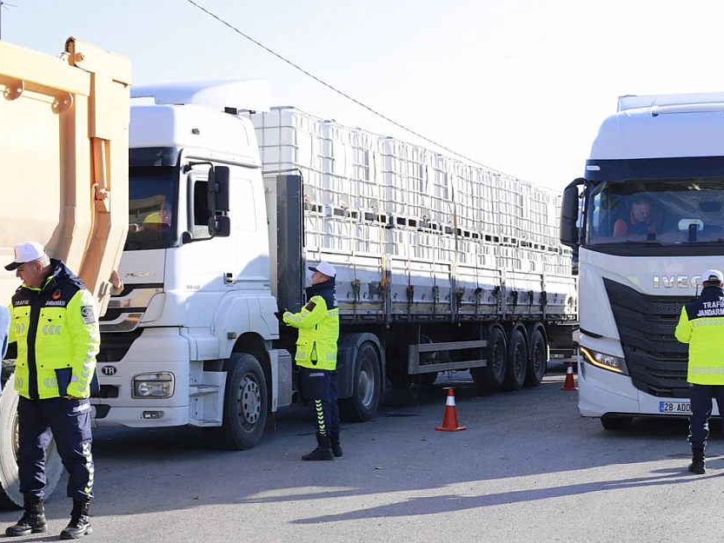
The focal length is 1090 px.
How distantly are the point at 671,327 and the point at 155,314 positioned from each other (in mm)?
5428

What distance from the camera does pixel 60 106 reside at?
26.9 feet

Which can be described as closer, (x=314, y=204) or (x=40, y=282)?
(x=40, y=282)

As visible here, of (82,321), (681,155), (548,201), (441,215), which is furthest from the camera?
(548,201)

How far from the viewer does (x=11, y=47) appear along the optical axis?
7.64 m

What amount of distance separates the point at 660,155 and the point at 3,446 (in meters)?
7.68

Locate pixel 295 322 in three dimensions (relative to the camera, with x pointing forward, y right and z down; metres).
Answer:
(10.44, -0.63, 0.49)

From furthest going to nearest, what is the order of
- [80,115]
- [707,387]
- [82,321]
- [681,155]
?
1. [681,155]
2. [707,387]
3. [80,115]
4. [82,321]

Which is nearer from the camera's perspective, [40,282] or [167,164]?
[40,282]

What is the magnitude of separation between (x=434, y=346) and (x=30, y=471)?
32.1ft

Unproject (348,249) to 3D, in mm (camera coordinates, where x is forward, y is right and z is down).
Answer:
(13414, -171, -267)

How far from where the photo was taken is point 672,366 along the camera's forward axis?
11.6 m

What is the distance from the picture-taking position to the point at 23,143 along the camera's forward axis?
7.78m

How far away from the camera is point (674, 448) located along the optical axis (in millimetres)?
11340

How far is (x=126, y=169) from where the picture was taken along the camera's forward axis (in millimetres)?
8982

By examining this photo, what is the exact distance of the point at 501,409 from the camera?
52.3 ft

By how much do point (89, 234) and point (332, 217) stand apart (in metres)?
5.03

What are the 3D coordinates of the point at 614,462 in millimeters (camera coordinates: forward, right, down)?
(10331, 2386, 1810)

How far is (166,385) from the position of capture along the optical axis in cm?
1018

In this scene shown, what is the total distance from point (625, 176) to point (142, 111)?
5.28 meters

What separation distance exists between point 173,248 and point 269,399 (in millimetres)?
2429

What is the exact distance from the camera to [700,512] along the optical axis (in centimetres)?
784

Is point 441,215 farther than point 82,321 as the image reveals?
Yes
